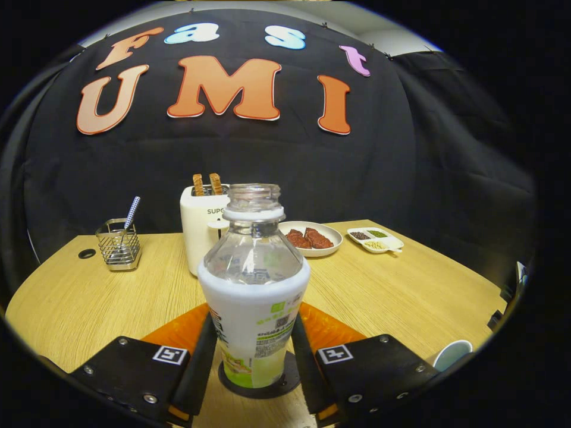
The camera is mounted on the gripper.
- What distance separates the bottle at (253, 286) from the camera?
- 7.9 centimeters
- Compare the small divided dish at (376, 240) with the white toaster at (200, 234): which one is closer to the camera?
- The white toaster
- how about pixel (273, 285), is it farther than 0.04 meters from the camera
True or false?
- True
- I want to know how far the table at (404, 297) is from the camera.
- 27.8 centimeters
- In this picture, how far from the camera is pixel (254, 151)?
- 55.8 centimeters
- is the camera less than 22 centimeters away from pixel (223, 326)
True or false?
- True
